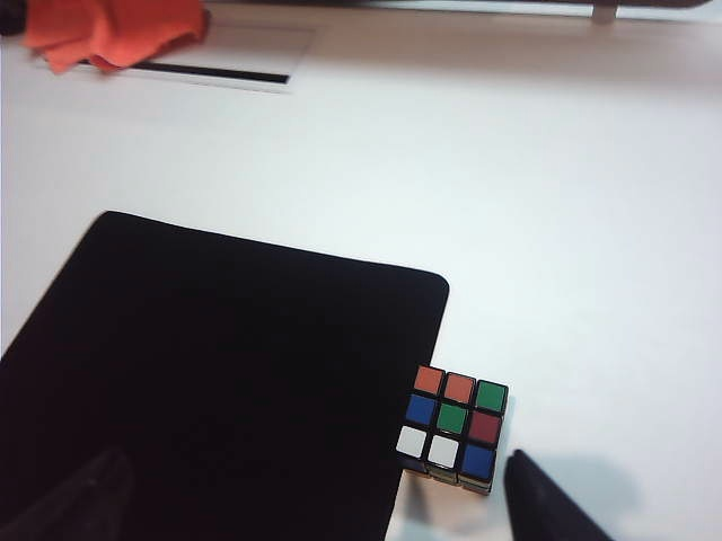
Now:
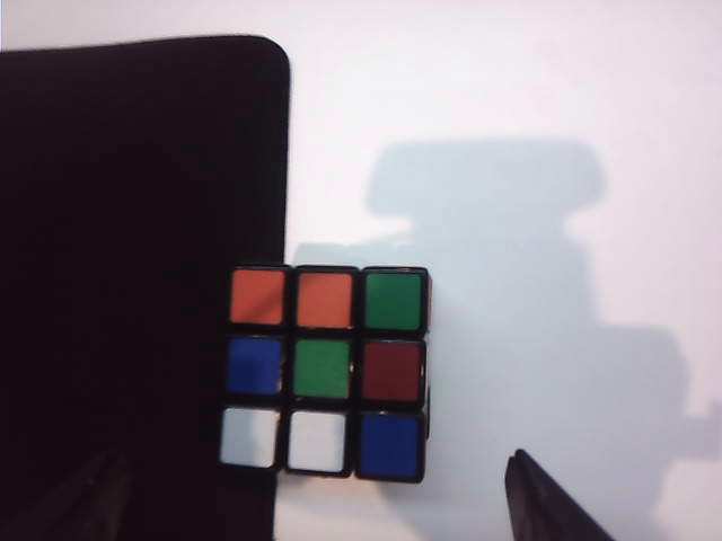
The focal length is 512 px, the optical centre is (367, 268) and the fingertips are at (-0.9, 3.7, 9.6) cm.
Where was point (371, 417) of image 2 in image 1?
[471, 446]
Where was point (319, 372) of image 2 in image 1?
[450, 420]
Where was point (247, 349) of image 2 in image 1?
[418, 402]
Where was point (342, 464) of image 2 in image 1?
[453, 465]
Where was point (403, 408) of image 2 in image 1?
[486, 445]
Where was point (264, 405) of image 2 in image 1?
[421, 428]
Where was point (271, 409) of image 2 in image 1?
[424, 431]
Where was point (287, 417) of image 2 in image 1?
[431, 437]
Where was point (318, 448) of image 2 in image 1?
[443, 454]
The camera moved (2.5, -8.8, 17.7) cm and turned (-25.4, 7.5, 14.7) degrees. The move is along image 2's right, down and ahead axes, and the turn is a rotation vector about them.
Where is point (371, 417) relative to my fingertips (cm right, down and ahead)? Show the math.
Same point in image 1: (471, 446)
Lens distortion: small
With the camera's turn undone = (471, 446) rotated by (25.4, -7.5, -14.7) degrees = (410, 191)
Disparity in y = 191 - 417 = -226 px
Pixels from centre = 191 - 268 = -77 px
Depth = (focal length * move down - pixels from centre * move ahead) / disparity = (512 * (-8.8) - (-77) * 17.7) / (-226) = (-4505.6 - (-1362.9)) / (-226) = -3142.7 / (-226) = 13.9 cm
Right of the camera = (x - centre x) * depth / focal length = (371 - 367) * 13.9 / 512 = 0.1 cm
Down from the camera = (y - centre y) * depth / focal length = (417 - 268) * 13.9 / 512 = 4.0 cm
From the fingertips = (right, down, depth) - fingertips = (0.1, 4.0, 13.9) - (-0.9, 3.7, 9.6) = (1.0, 0.3, 4.3) cm
Between the fingers? no
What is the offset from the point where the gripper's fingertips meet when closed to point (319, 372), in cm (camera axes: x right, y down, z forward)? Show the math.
Same point in image 1: (450, 420)
Lens distortion: small
With the camera's turn undone = (450, 420) rotated by (25.4, -7.5, -14.7) degrees = (386, 173)
Disparity in y = 173 - 372 = -199 px
Pixels from centre = 173 - 268 = -95 px
Depth = (focal length * move down - pixels from centre * move ahead) / disparity = (512 * (-8.8) - (-95) * 17.7) / (-199) = (-4505.6 - (-1681.5)) / (-199) = -2824.1 / (-199) = 14.2 cm
Right of the camera = (x - centre x) * depth / focal length = (319 - 367) * 14.2 / 512 = -1.3 cm
Down from the camera = (y - centre y) * depth / focal length = (372 - 268) * 14.2 / 512 = 2.9 cm
From the fingertips = (right, down, depth) - fingertips = (-1.3, 2.9, 14.2) - (-0.9, 3.7, 9.6) = (-0.4, -0.8, 4.6) cm
Between the fingers? no
